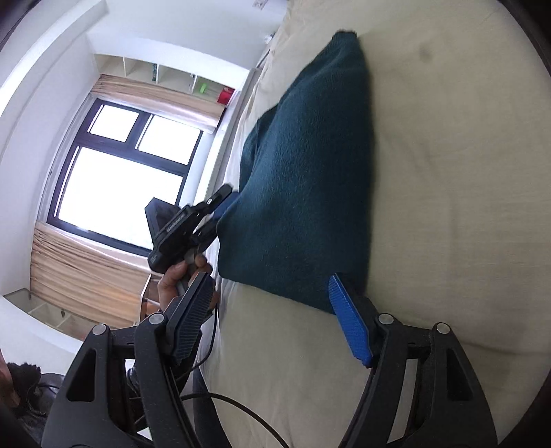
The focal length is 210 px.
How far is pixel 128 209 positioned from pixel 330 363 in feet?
7.637

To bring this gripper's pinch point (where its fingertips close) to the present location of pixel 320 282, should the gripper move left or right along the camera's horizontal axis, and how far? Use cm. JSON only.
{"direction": "right", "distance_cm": 3.2}

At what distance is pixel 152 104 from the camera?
1.776 meters

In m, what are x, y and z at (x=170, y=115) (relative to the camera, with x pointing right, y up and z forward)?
(-1.080, 1.140, 1.930)

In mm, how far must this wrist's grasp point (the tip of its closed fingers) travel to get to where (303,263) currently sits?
32

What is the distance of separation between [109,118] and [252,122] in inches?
95.11

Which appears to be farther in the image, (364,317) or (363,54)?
(363,54)

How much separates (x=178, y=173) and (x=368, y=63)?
2314 millimetres

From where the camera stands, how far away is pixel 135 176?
190.6cm

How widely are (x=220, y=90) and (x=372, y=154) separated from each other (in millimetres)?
2312

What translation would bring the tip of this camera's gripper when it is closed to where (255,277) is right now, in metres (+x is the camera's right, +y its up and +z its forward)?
(-0.016, -0.020, 0.077)

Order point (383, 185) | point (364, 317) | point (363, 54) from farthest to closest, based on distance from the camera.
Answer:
point (363, 54)
point (383, 185)
point (364, 317)

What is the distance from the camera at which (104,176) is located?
1.730 meters

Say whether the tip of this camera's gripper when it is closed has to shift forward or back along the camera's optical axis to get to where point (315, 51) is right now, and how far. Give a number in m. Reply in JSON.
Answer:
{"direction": "forward", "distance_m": 0.118}

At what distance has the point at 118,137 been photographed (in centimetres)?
179.6

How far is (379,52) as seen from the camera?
12.4 cm

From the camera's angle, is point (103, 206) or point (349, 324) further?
point (103, 206)

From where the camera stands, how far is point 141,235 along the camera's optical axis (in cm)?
191.8

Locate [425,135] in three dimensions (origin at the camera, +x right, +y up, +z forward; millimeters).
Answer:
(84, 46, 85)

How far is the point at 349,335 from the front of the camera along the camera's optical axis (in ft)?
0.247

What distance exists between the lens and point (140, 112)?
189.0 cm

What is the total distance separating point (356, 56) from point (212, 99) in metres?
2.317

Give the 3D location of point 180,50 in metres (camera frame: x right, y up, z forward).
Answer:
(-0.756, 1.449, 1.259)

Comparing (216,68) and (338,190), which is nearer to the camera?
(338,190)

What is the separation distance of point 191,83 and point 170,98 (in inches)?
10.99

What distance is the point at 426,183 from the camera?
0.271 ft

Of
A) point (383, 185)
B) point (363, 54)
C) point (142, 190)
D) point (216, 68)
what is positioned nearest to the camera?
point (383, 185)
